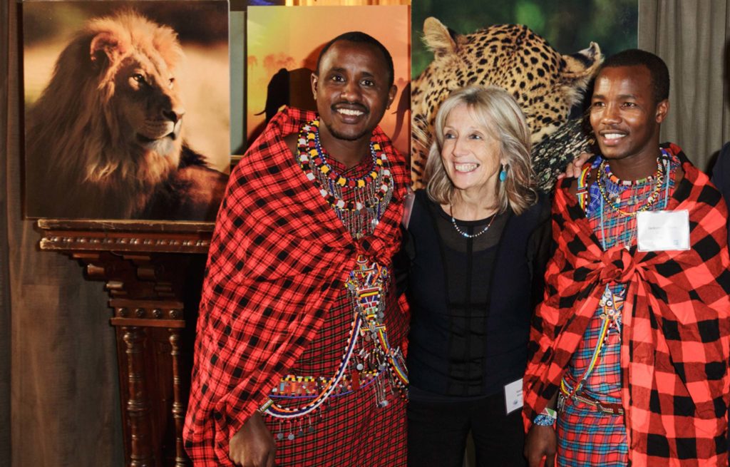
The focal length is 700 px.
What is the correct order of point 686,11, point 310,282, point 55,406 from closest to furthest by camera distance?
point 310,282
point 686,11
point 55,406

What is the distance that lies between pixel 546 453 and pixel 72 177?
1.88 m

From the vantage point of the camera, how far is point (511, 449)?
1.88m

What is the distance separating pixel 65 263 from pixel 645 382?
93.6 inches

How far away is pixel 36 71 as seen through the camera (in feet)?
8.48

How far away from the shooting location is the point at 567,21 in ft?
8.41

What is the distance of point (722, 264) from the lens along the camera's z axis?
65.9 inches

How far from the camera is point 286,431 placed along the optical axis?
70.8 inches

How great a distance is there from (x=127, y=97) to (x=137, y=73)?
10 cm

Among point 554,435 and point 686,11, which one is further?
point 686,11

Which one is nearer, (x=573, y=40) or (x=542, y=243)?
(x=542, y=243)

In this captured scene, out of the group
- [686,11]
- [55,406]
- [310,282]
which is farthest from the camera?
[55,406]

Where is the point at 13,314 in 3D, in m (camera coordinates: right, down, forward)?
(-1.53, 0.35, 3.06)

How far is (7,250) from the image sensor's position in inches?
121

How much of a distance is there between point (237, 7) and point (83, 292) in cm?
139

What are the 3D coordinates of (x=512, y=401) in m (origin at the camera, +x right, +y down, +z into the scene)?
(0.39, 0.45, 1.87)

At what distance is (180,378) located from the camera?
8.72 feet

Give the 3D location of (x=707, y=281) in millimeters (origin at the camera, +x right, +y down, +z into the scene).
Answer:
(810, 113, 1660)

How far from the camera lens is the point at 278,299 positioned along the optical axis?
70.0 inches

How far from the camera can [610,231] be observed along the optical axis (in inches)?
69.3

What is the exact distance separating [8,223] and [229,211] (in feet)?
5.61

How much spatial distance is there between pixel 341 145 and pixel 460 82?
93 centimetres

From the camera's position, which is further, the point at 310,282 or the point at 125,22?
the point at 125,22
